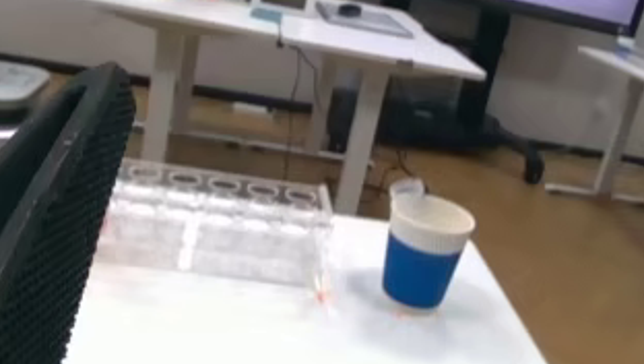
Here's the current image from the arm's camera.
<question>i need the depth for the blue cup at (424, 245)
Report lengths in m.</question>
<answer>0.60m.</answer>
<question>does the spot at (349, 83) exceed 8m in distance from the camera
Reply YES or NO.</question>
<answer>NO.</answer>
<question>Along the viewing direction, how far away is the spot at (393, 127)? Report lengths in m.</question>
<answer>3.44m.</answer>
<question>how far is the blue cup at (424, 245) from the spot at (242, 7) in real life
Report lengths in m.</question>
<answer>1.63m.</answer>
<question>depth from camera for the spot at (298, 147)
Report lengths in m.</question>
<answer>3.17m.</answer>
